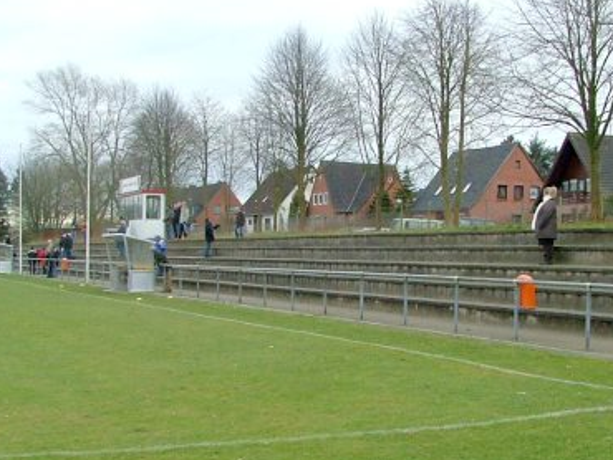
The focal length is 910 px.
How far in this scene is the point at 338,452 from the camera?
682 centimetres

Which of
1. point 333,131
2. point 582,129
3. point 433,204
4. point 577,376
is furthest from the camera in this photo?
point 433,204

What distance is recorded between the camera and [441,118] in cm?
3312

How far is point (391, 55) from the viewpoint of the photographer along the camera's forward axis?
120 feet

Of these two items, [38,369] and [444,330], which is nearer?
[38,369]

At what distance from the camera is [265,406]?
8957 millimetres

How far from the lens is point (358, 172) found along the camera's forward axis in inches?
3145

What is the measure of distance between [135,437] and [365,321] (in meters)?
12.1

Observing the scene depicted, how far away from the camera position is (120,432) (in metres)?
7.73

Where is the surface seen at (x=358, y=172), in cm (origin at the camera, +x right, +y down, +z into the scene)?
(458, -499, 7989)

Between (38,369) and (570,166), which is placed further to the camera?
(570,166)

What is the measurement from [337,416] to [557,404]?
222 cm

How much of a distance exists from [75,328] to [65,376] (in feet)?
21.8

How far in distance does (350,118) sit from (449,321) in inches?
897

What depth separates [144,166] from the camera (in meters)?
62.1

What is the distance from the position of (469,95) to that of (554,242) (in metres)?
14.2

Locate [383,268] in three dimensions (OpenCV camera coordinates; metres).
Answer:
(2.10, 1.06, 24.80)

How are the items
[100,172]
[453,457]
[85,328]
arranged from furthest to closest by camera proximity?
[100,172] > [85,328] > [453,457]

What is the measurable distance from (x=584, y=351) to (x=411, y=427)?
21.6 ft

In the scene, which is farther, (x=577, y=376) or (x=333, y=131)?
(x=333, y=131)

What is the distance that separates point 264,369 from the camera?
11.6m

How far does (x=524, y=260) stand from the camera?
2014 centimetres

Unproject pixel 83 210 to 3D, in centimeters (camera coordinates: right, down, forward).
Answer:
(-1944, -162, 8167)
